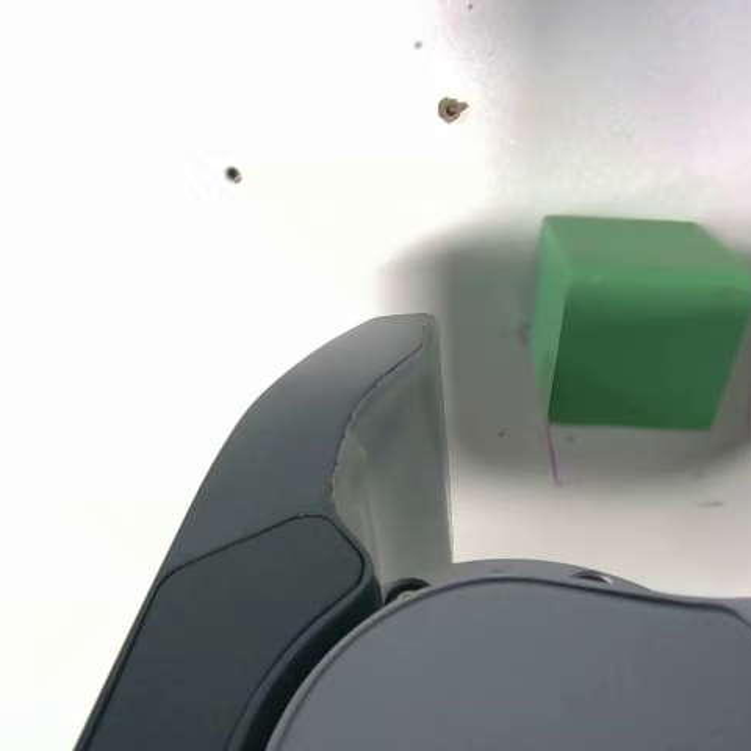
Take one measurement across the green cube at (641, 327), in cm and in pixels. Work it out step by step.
Real size ≈ 5.2 cm
Edge pixels: (637, 426), (647, 221)
Apparent size = √((647 − 637)² + (426 − 221)²) = 205 px
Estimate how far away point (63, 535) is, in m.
0.23
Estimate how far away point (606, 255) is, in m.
0.14
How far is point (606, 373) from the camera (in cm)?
14.1
